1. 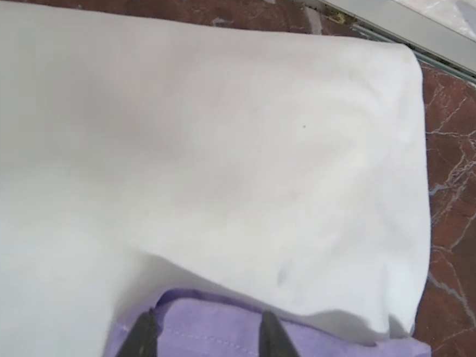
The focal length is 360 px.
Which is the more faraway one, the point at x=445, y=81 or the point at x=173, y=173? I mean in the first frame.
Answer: the point at x=445, y=81
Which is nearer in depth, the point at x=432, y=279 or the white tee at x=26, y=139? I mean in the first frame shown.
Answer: the white tee at x=26, y=139
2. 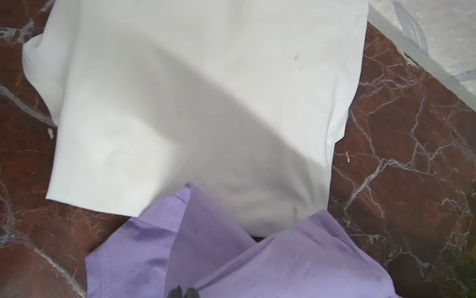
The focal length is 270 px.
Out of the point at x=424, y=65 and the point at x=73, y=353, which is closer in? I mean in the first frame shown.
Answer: the point at x=73, y=353
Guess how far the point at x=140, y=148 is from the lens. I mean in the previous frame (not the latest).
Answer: 5.2 in
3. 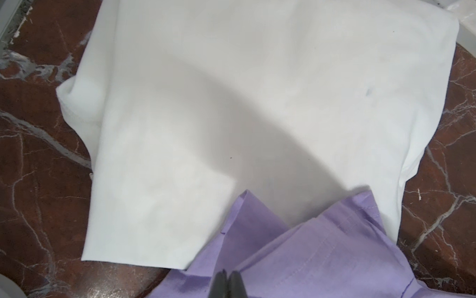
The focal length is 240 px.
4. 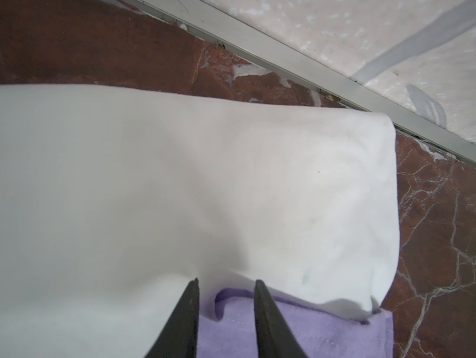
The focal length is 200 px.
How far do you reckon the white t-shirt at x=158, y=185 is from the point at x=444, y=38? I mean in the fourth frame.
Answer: 8.6 in
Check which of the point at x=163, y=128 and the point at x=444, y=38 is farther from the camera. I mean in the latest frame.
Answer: the point at x=444, y=38
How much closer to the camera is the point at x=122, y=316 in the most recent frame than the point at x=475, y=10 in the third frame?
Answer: 7.3 in
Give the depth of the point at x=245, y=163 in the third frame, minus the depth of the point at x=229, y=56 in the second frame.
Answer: -2.5 in
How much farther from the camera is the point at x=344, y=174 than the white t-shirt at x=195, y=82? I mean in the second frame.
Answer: 4.2 in
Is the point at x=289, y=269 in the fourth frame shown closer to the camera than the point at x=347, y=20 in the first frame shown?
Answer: yes
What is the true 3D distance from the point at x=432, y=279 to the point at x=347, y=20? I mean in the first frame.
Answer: 6.0 in
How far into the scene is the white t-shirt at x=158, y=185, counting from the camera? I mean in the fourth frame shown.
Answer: 3.9 in
